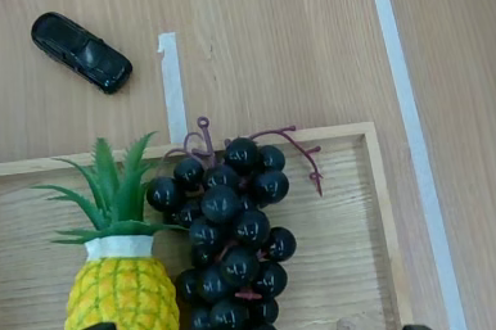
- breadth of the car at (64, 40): 2.7 cm.
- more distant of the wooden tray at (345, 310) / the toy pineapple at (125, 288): The wooden tray.
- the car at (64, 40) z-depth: 32.6 cm.
